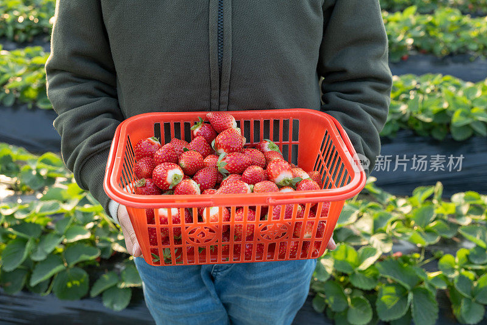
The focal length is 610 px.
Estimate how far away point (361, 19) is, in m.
0.963
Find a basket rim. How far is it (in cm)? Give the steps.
Pixel: (235, 198)
Opposite edges: (103, 179), (363, 168)
Size in the image = sqrt((363 - 103)^2 + (179 - 168)^2) = 260 px
Physical size ≈ 33.0 cm
Distance = focal length * physical size / size in the image = 610 * 33.0 / 260 = 77.4 cm
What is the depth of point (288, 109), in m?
0.973
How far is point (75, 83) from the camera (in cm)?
97.0
